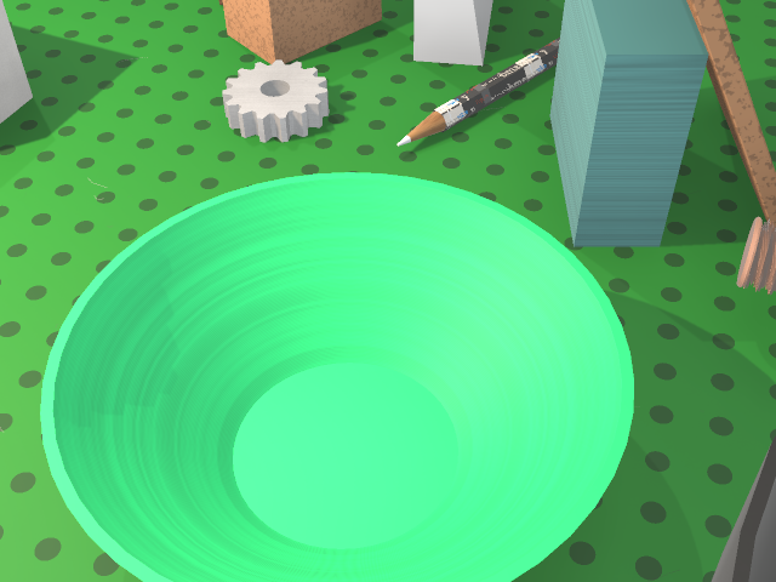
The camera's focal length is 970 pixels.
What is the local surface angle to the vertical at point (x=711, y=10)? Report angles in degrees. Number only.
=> 0
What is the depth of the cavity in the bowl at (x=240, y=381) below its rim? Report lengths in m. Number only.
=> 0.045
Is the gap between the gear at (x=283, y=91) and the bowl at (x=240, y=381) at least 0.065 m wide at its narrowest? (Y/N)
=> Y.
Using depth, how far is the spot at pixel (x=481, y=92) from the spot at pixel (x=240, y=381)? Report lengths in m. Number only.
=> 0.193
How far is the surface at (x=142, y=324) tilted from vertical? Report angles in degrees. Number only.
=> 43
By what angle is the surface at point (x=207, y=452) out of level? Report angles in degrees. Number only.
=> 44
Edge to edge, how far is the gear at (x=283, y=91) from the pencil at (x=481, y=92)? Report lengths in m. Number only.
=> 0.040
